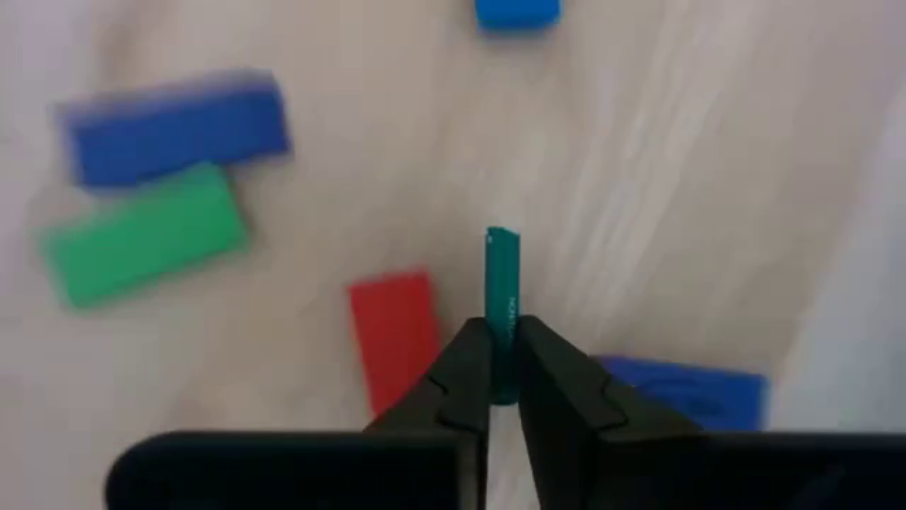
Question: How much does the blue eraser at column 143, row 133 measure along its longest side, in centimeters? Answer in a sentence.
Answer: Taking its longest dimension, the blue eraser at column 143, row 133 measures about 5.1 centimeters.

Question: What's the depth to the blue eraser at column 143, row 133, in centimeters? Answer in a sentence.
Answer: The distance between the lens and the blue eraser at column 143, row 133 is 11.2 centimeters.

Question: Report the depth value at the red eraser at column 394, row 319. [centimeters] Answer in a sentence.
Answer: Along the camera's viewing axis, the red eraser at column 394, row 319 is 11.1 centimeters out.

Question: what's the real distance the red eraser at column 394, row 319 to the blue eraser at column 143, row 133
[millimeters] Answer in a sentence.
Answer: As the crow flies, the red eraser at column 394, row 319 to the blue eraser at column 143, row 133 is 77 millimeters.

